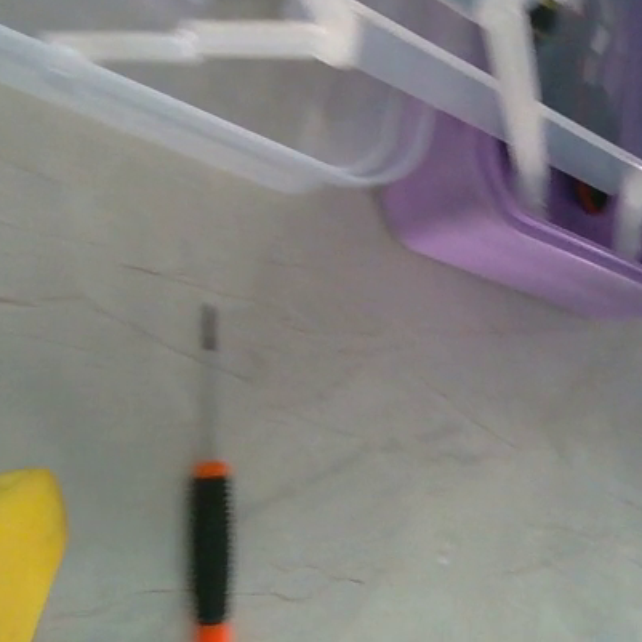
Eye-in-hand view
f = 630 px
1. hmm, the black-and-orange handle... left of my hand or right? Tell me briefly.
Should be left.
2. State the distance between the gripper fingertips and the purple case located at <455, 212>. Tell me briefly.
Around 13.2 centimetres, I'd say.
3. What is the depth gap between the gripper fingertips and the black-and-orange handle, along the approach direction only? Answer in a sentence.
I'd say 7.7 centimetres.
